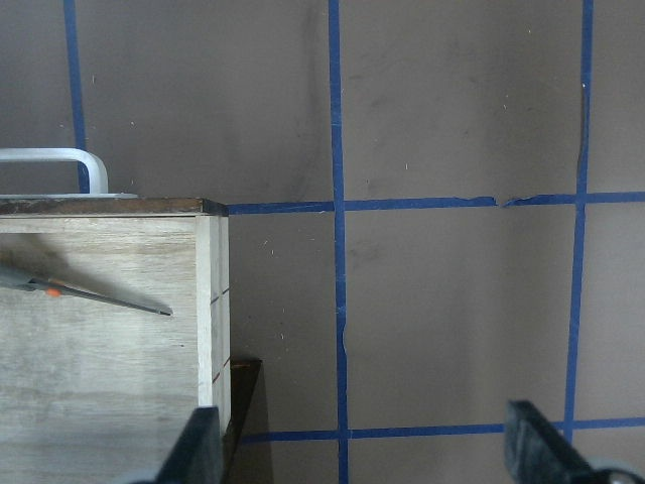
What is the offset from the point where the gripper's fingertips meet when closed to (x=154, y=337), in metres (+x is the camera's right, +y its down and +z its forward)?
(-0.137, 0.011, 0.184)

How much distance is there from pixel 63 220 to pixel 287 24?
26.2cm

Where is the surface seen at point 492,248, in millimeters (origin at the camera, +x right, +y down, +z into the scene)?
(166, 4, 462)

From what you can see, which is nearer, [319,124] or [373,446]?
[319,124]

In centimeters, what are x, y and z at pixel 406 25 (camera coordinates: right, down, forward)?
(7.6, -20.1, 43.1)

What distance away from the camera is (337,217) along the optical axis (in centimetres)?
45.5

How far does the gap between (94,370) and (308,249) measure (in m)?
0.211

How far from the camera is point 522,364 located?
47.9cm

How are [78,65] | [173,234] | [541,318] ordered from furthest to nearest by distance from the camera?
[541,318], [78,65], [173,234]

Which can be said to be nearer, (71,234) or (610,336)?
(71,234)

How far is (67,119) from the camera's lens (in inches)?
17.22

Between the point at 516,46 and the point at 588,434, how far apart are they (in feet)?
1.316

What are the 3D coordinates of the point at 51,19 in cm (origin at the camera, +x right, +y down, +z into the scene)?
(-24.8, -20.5, 42.5)

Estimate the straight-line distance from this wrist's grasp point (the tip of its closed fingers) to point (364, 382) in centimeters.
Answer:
33.1

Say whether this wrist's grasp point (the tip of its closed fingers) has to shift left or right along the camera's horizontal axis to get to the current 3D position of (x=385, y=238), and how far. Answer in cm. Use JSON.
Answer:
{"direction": "right", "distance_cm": 4.8}

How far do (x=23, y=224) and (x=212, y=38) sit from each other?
23.5 cm

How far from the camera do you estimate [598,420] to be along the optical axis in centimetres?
49.0

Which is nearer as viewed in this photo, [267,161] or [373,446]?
[267,161]

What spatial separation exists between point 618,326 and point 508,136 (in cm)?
22.6

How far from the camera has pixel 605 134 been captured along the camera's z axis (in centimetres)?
44.8

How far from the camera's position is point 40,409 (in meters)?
0.344

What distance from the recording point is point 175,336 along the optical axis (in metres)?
0.345

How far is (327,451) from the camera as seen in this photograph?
489 mm

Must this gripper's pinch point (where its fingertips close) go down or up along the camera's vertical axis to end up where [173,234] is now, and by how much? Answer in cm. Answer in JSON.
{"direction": "up", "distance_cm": 6.5}

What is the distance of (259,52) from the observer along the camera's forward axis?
1.416 ft

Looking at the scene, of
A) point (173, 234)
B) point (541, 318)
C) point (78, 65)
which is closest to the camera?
point (173, 234)

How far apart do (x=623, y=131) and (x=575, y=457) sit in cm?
43.7
